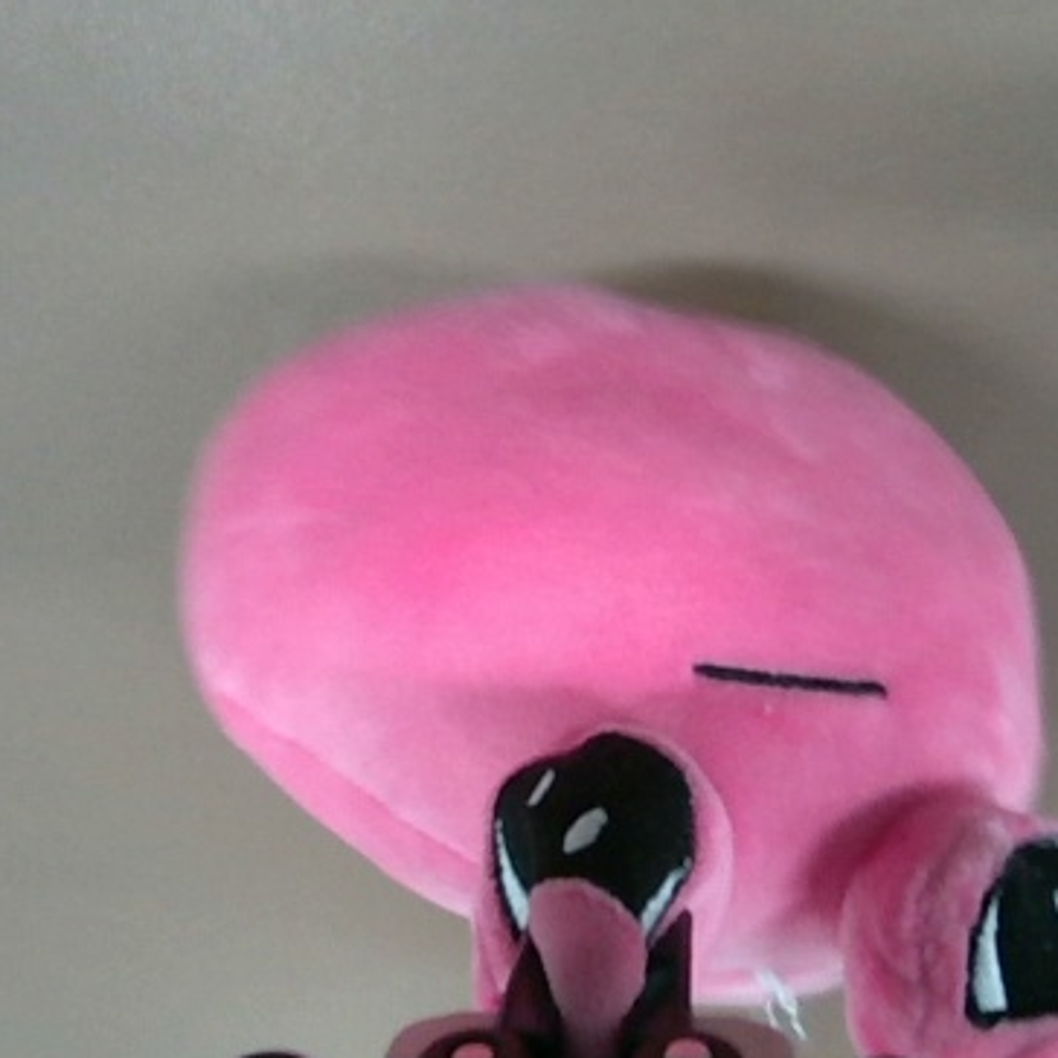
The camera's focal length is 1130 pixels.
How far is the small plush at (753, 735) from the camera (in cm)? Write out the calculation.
Physical size ≈ 12.8 cm
Edges: (369, 857), (1035, 647)
Size in the image = √((1035 - 369)² + (857 - 647)²) = 698 px
Depth = focal length × physical size / size in the image = 1130 × 12.8 / 698 = 20.7 cm
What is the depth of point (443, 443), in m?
0.223
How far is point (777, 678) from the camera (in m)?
0.188
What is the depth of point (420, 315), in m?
0.314
